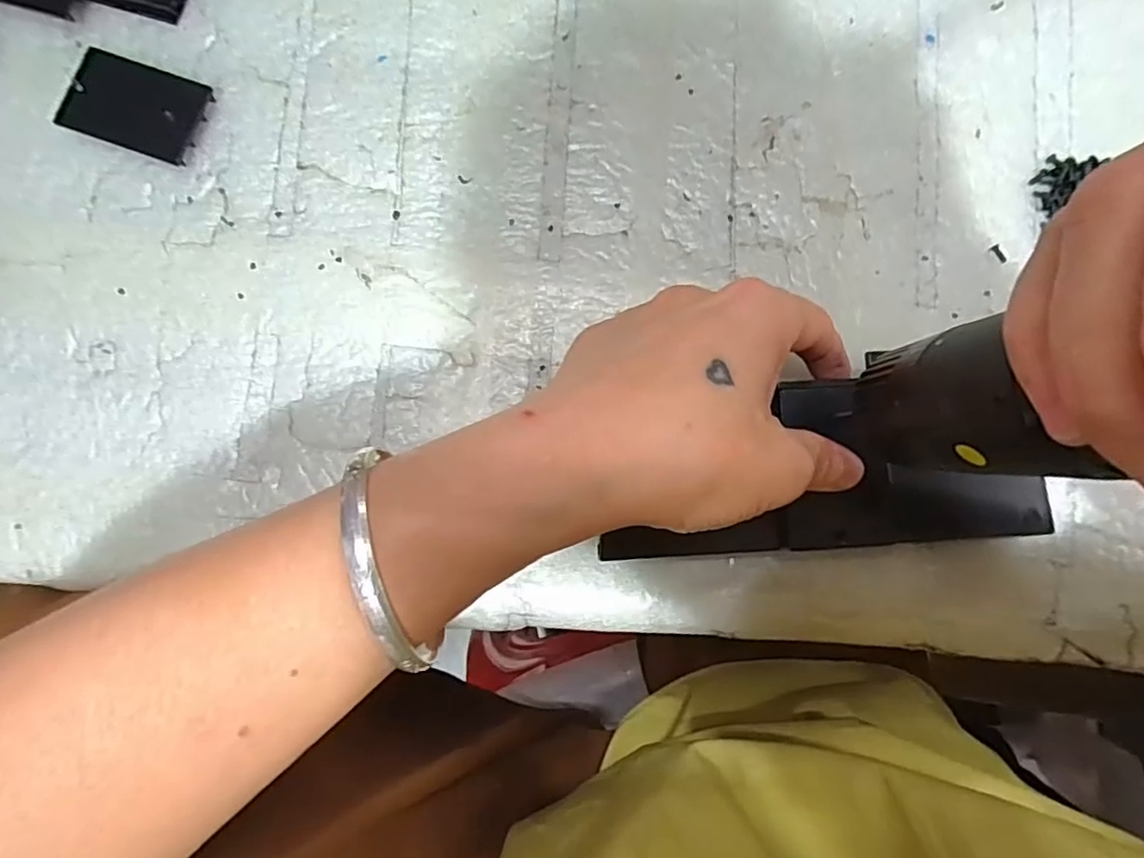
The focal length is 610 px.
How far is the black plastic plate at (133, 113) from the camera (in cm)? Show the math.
Opposite edges: (71, 82), (198, 126)
True size ≈ 5.5 cm
Size in pixels = √((198 - 71)² + (126 - 82)²) = 134 px
Depth = focal length × true size / size in pixels = 610 × 5.5 / 134 = 25.0 cm
